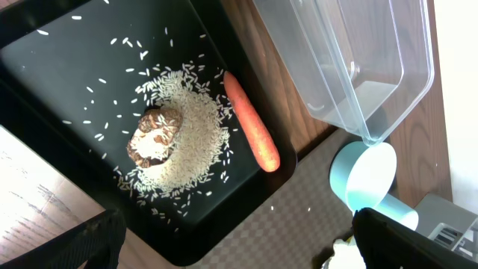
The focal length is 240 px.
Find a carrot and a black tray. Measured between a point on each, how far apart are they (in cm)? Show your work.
Carrot: pixel (259, 139), depth: about 28.7 cm
Black tray: pixel (55, 63), depth: about 19.8 cm
Gap in the image plane: about 18.6 cm
Depth gap = 28.7 - 19.8 = 8.9 cm
Straight-line distance = sqrt(gap in the image plane^2 + depth gap^2) = sqrt(18.6^2 + 8.9^2) = 20.6 cm
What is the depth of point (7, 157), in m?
0.200
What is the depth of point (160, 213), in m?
0.278
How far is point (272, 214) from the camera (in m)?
0.364
